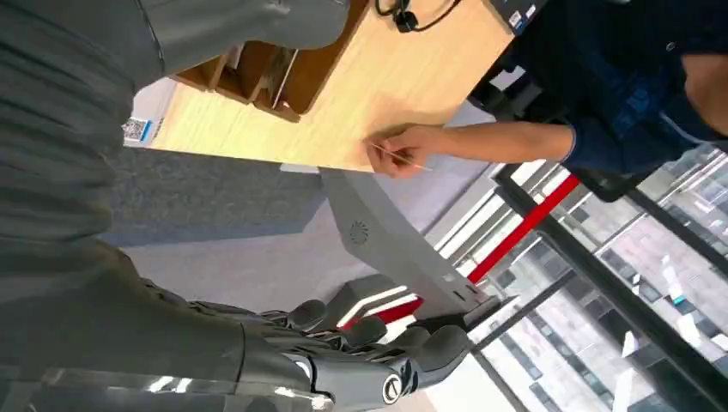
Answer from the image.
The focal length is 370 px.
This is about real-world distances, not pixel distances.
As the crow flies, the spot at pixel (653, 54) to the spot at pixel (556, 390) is 11.8 feet.
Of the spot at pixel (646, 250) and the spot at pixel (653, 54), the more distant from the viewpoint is the spot at pixel (646, 250).
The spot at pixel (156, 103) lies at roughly 1.0 feet from the camera.
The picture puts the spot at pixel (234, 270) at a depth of 7.0 feet.
